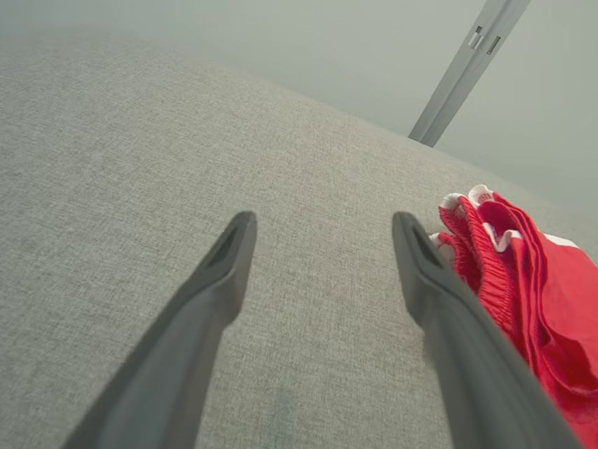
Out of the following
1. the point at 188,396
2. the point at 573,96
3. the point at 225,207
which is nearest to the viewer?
the point at 188,396

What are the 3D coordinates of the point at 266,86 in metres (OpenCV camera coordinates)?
(-0.038, -0.167, 0.402)

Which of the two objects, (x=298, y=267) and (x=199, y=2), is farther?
(x=199, y=2)

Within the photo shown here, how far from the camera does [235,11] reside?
642mm

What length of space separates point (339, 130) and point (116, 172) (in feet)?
0.751

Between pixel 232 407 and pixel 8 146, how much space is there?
0.204 m

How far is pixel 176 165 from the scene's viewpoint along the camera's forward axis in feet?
0.781

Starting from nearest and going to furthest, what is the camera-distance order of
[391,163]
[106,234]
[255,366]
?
1. [255,366]
2. [106,234]
3. [391,163]

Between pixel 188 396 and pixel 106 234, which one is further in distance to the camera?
pixel 106 234

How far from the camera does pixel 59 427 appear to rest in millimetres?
131

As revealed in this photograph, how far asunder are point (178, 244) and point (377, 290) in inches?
4.83

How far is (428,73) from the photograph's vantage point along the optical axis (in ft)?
2.141

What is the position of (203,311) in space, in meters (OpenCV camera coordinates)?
(-0.020, 0.018, 0.074)

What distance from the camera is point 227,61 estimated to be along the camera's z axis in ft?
2.310

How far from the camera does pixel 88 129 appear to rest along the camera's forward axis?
239 mm

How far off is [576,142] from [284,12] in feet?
2.221

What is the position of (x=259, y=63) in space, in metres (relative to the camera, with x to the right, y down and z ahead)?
(-0.080, -0.339, 0.696)

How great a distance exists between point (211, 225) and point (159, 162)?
6.6 cm

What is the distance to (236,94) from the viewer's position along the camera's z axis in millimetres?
349

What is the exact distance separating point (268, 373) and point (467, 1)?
69.6 cm

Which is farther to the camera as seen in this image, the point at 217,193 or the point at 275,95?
the point at 275,95

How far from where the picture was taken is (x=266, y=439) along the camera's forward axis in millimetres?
148

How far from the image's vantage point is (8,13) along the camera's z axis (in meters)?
0.715
